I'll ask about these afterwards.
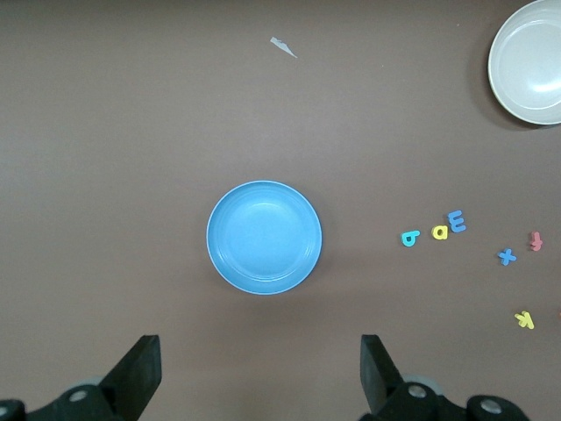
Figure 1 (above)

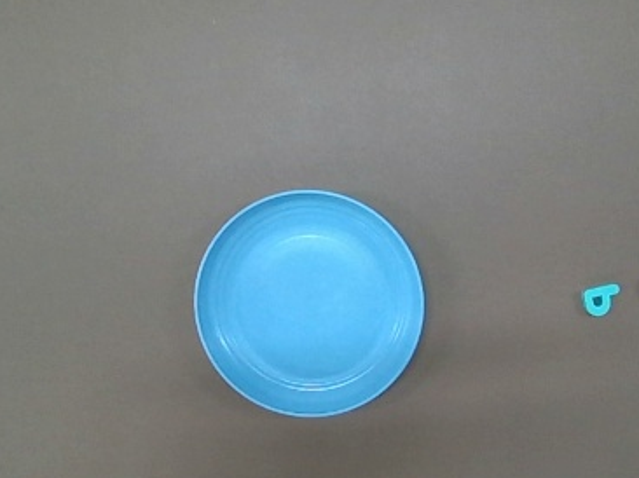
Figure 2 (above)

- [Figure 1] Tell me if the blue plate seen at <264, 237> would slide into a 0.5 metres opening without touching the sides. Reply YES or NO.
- YES
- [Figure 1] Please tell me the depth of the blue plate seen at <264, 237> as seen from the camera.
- That's 0.598 metres.
